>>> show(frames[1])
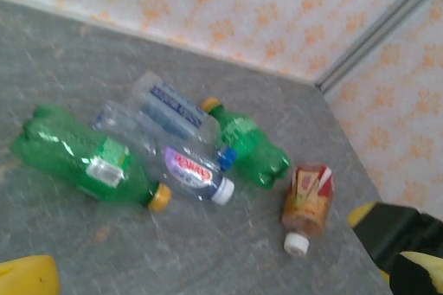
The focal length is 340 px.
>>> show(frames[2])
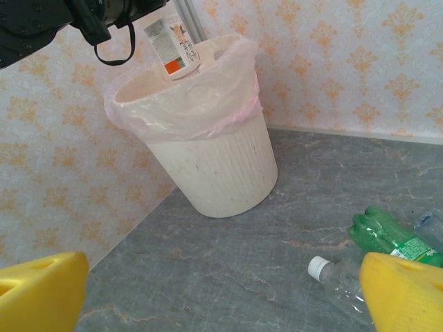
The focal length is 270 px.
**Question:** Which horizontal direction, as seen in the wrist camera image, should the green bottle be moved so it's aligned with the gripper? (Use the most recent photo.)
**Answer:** left

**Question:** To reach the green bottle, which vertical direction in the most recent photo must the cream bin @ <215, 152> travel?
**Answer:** down

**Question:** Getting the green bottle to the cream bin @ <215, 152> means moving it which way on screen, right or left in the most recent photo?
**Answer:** left

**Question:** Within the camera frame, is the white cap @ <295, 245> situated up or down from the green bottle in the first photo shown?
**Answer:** down

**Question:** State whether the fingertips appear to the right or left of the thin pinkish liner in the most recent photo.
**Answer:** right

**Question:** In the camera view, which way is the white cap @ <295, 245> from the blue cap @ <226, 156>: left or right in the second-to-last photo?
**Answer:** right

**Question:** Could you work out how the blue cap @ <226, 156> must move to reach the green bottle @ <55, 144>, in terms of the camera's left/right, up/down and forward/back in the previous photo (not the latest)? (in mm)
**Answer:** left: 161, up: 14, back: 135

